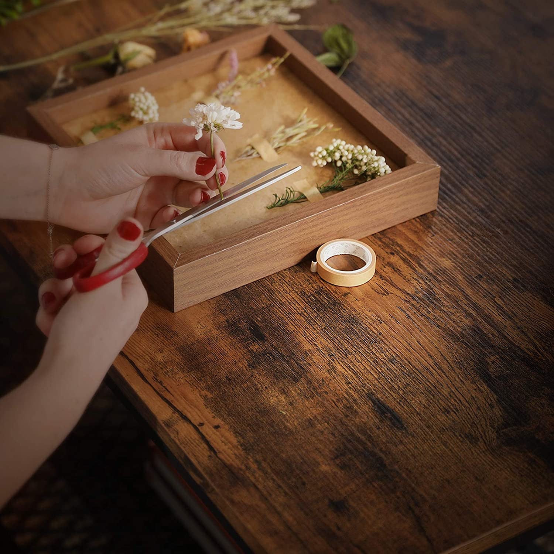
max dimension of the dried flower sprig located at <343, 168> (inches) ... 4.2
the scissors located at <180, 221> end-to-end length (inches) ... 7.7
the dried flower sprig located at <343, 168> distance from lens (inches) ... 36.6
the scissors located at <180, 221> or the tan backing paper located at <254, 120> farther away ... tan backing paper
